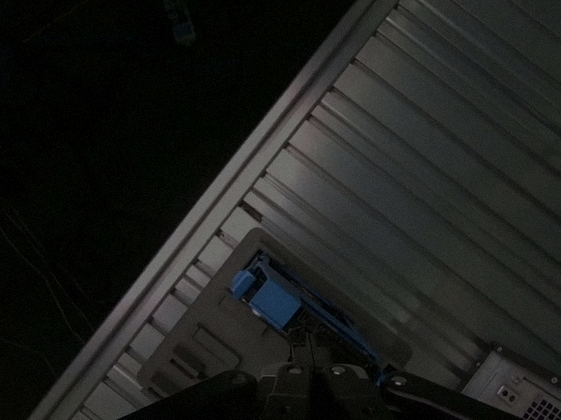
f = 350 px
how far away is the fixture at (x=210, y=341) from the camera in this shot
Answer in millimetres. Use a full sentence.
As far as I can tell, the fixture at (x=210, y=341) is 355 millimeters from the camera.

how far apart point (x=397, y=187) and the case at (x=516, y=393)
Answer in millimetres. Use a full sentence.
The straight-line distance between point (x=397, y=187) and the case at (x=516, y=393) is 226 millimeters.

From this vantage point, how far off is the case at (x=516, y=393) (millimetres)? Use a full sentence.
The case at (x=516, y=393) has a depth from the camera of 322 millimeters.

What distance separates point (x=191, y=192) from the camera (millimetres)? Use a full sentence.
The distance from the camera to point (x=191, y=192) is 1199 millimeters.

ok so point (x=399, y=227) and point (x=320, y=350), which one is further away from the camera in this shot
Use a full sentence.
As for point (x=399, y=227) and point (x=320, y=350), the farther away is point (x=399, y=227).

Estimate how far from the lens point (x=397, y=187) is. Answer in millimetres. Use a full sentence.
The distance between the lens and point (x=397, y=187) is 378 millimeters.

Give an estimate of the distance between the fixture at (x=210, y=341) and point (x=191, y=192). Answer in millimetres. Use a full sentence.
In the real scene, the fixture at (x=210, y=341) and point (x=191, y=192) are separated by 901 millimeters, point to point.

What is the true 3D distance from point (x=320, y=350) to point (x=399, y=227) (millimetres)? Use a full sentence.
Measured in 3D, the distance from point (x=320, y=350) to point (x=399, y=227) is 265 millimeters.

